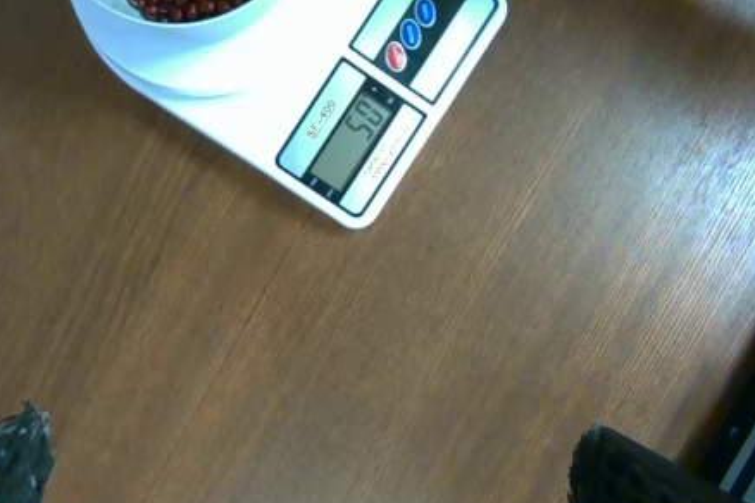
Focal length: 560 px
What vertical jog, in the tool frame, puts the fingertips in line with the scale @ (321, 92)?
1.9 centimeters up
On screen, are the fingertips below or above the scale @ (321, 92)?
below
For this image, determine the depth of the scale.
29.6 centimeters
